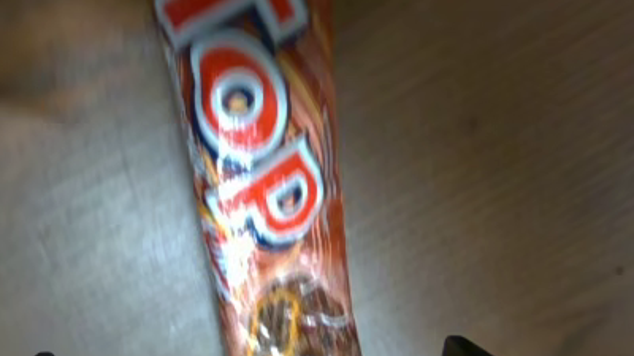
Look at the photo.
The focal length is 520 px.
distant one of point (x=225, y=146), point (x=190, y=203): point (x=190, y=203)
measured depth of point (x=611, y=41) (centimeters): 17.9
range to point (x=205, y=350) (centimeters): 17.2
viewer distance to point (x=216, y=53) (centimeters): 11.5
